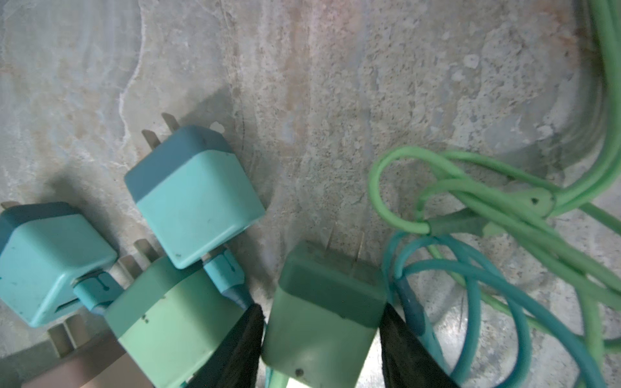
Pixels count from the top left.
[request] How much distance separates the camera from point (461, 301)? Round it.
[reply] 10 centimetres, roughly.
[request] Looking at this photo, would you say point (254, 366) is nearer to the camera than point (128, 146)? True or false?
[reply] true
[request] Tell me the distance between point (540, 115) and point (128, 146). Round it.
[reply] roughly 20 centimetres
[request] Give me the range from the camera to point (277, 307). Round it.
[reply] That's 8 centimetres.
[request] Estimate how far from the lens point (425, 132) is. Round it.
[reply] Maybe 10 centimetres.
